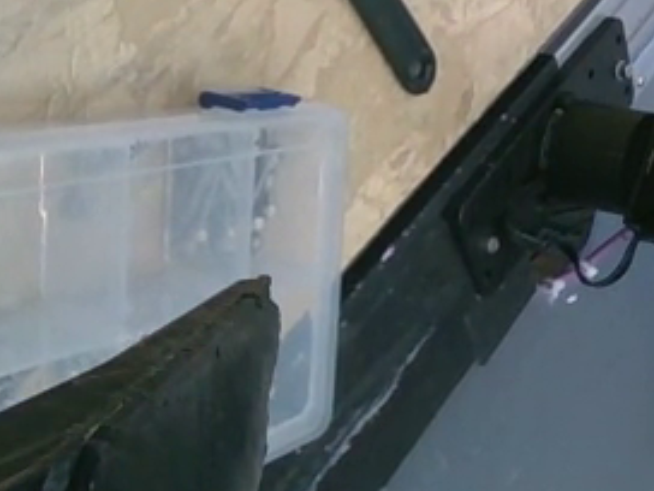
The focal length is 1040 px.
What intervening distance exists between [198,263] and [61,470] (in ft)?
0.967

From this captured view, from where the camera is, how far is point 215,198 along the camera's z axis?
1.245 ft

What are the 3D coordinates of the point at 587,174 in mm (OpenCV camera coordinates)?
(147, -40, 570)

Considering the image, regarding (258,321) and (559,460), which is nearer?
(258,321)

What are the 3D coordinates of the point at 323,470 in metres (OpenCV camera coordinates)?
(0.001, 0.106, 0.517)

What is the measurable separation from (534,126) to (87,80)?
29.4 cm

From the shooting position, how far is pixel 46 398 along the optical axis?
108 mm

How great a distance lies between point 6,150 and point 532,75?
0.356 metres

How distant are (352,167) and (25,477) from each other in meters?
0.397

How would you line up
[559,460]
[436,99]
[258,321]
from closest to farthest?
[258,321], [436,99], [559,460]

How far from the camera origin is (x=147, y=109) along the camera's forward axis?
388 millimetres

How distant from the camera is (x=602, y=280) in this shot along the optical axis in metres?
0.693

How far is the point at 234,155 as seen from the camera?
1.223ft

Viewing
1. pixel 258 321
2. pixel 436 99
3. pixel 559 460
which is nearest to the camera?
pixel 258 321

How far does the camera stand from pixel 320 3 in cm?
43.7

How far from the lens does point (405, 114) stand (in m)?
0.500

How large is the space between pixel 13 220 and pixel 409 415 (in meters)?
0.284

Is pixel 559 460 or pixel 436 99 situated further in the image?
pixel 559 460

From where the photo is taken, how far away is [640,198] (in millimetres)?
535

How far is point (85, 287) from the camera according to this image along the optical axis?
357mm

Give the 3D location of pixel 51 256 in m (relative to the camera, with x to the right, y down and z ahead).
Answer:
(-0.083, 0.002, 0.350)

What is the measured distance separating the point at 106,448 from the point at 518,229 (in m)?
0.506
